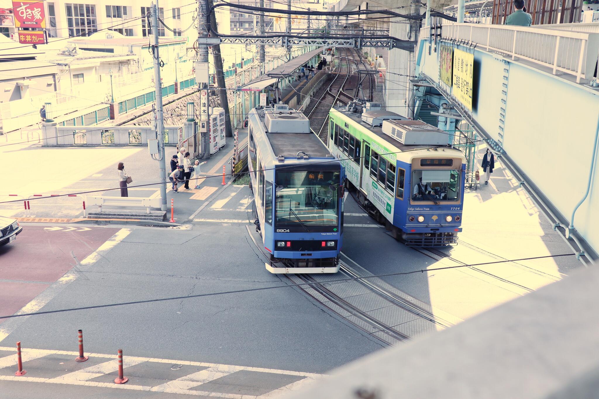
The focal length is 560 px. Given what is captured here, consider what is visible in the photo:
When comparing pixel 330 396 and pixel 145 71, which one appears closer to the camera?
pixel 330 396

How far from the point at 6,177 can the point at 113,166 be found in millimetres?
4543

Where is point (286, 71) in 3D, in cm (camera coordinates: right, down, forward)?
(-94, -923, 3994)

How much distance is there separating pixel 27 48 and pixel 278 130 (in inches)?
1460

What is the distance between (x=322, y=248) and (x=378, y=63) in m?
59.1

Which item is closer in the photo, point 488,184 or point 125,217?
point 125,217

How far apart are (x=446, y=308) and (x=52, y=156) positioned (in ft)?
74.7

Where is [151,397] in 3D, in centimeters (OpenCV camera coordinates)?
(-245, 330, 922)

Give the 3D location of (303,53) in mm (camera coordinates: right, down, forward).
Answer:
(499, -19923, 75812)

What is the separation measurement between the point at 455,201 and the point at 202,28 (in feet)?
54.1

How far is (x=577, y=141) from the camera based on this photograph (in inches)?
302

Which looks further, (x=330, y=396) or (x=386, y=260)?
(x=386, y=260)

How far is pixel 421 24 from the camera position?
31078mm

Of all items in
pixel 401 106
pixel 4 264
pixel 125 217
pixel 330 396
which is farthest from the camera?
pixel 401 106

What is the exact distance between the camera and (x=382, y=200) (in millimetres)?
17312

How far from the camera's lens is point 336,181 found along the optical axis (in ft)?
46.8

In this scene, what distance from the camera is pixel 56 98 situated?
133 ft

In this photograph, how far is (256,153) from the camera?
61.1ft

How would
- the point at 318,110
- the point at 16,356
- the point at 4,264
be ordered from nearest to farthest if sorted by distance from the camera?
the point at 16,356 < the point at 4,264 < the point at 318,110

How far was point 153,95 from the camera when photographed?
1730 inches

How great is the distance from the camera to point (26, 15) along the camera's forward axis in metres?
53.9

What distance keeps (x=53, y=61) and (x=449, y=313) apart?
39.4m

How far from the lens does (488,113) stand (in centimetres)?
1273
